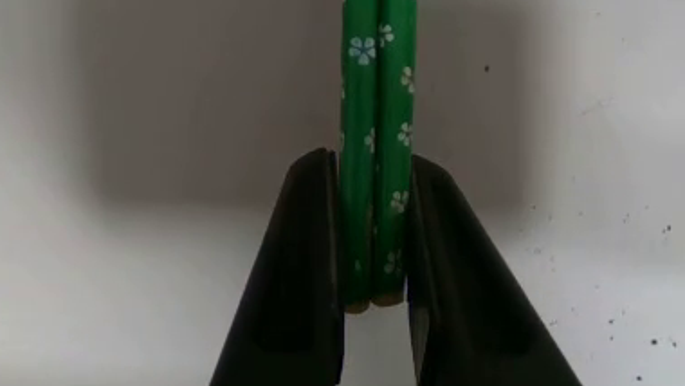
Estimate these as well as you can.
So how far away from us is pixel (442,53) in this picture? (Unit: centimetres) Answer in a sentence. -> In this image, the depth of pixel (442,53) is roughly 12.7 centimetres.
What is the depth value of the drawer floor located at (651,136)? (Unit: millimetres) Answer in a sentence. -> The drawer floor located at (651,136) appears at a camera distance of 137 millimetres.
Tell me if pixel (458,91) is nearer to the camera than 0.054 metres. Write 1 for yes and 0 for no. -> 0
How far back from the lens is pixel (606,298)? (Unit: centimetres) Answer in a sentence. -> Pixel (606,298) appears at a camera distance of 14.8 centimetres.
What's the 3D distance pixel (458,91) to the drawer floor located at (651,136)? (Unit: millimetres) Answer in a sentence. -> The segment joining pixel (458,91) and the drawer floor located at (651,136) has a length of 47 millimetres.
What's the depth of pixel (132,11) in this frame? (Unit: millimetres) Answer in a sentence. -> The camera is separated from pixel (132,11) by 125 millimetres.
